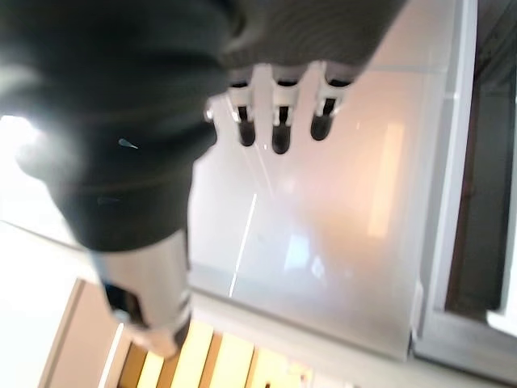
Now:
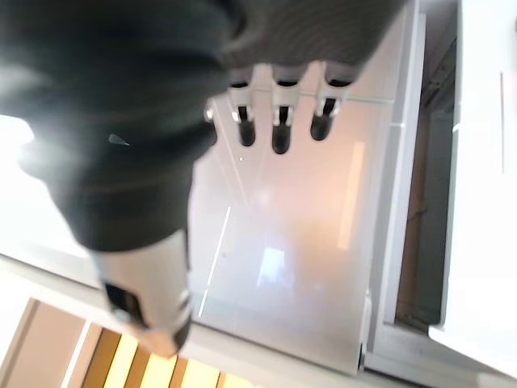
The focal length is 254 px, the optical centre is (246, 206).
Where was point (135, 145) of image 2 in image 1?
on the gripper
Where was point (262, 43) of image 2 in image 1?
on the gripper
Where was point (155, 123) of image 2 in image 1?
on the gripper
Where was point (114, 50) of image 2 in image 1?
on the gripper
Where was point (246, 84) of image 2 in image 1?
on the gripper
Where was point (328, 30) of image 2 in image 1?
on the gripper
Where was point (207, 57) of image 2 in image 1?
on the gripper
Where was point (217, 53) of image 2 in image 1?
on the gripper
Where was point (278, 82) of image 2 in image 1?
on the gripper
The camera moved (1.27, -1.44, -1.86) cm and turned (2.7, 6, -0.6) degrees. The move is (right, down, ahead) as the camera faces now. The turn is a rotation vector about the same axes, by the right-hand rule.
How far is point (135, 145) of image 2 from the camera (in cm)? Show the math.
Same point in image 1: it moves with the camera, so can't triangulate
Depth ≈ 5.4 cm
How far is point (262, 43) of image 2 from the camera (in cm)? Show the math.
Same point in image 1: it moves with the camera, so can't triangulate
Depth ≈ 6.7 cm
